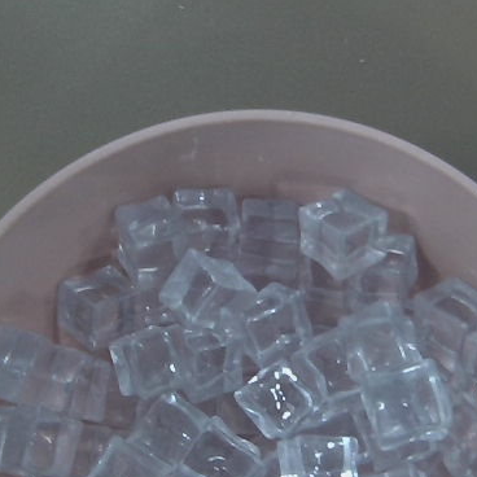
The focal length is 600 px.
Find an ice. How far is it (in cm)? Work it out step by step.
Location: (342, 227)
Edge pixels: (343, 189), (343, 279)
Span in pixels = 279 - 189 = 90 px
Actual span ~ 3.1 cm
Depth = focal length * actual span / span in pixels = 600 * 3.1 / 90 = 20.7 cm
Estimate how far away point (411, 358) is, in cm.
20.4
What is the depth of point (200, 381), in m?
0.21
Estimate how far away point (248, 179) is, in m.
0.21
